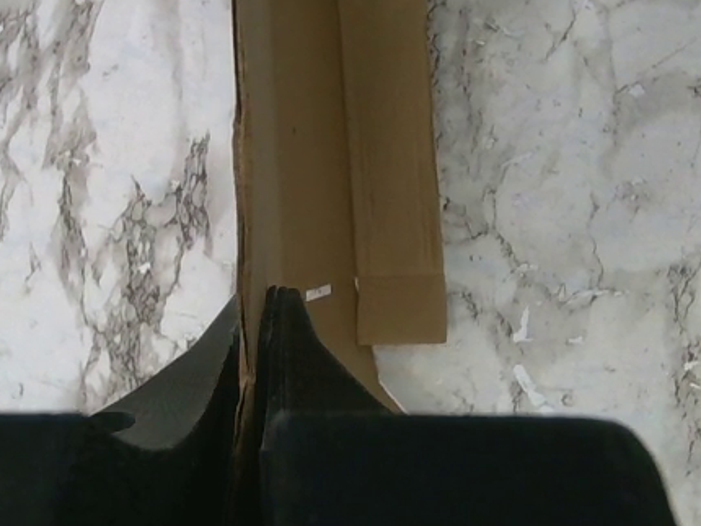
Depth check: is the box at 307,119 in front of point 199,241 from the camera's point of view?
yes
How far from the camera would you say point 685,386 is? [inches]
12.5 in
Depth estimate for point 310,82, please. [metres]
0.302 m
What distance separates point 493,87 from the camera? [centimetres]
33.4 cm
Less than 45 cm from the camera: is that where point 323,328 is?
yes
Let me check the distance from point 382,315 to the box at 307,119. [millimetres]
107 mm
